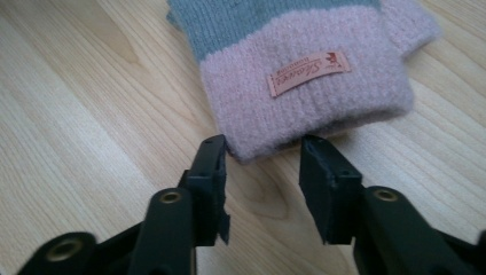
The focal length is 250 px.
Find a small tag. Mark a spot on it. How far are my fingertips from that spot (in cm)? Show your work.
Where the fingertips would meet: pixel (262, 151), depth: about 11.2 cm
Small tag: pixel (319, 64), depth: about 9.9 cm
Forward = object depth - fingertip depth = 9.9 - 11.2 = -1.3 cm
Right of the fingertips: about 2.2 cm
Down from the fingertips: about -3.5 cm
Total distance = sqrt(forward^2 + right^2 + down^2) = sqrt((-1.3)^2 + 2.2^2 + (-3.5)^2) = 4.3 cm
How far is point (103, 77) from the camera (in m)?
0.145
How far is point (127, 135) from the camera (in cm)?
13.4
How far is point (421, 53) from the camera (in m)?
0.134
